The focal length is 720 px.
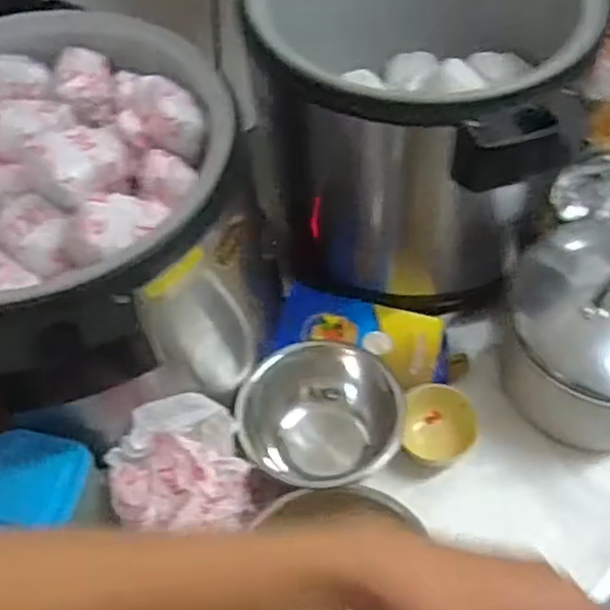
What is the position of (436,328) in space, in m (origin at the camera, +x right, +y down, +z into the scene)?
(0.157, 0.030, 0.835)

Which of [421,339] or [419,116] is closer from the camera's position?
[419,116]

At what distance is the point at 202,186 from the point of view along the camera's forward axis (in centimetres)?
60.0

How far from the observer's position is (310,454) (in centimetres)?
80.3

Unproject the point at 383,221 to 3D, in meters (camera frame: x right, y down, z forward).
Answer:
(0.092, -0.092, 0.822)

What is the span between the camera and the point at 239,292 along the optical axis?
0.747m

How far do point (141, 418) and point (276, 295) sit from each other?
0.231m

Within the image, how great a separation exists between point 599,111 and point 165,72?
0.559 meters

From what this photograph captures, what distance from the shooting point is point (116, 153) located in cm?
64.7

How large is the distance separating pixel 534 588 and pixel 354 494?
0.363 m

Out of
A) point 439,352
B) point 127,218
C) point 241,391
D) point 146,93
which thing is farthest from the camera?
point 439,352

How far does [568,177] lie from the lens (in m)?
0.734

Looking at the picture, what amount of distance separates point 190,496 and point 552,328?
1.382ft

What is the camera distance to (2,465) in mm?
643

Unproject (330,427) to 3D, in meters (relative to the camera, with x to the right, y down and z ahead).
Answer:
(0.032, 0.141, 0.812)

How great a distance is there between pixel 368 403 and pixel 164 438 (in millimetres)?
218

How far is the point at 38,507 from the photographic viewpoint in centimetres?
63.5

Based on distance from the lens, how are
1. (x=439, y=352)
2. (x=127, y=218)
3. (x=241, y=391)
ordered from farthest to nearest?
(x=439, y=352)
(x=241, y=391)
(x=127, y=218)

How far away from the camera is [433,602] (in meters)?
0.289

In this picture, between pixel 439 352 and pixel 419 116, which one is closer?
pixel 419 116

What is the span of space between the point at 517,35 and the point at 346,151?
10.64 inches

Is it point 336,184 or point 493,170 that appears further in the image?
point 336,184

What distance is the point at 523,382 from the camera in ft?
2.601
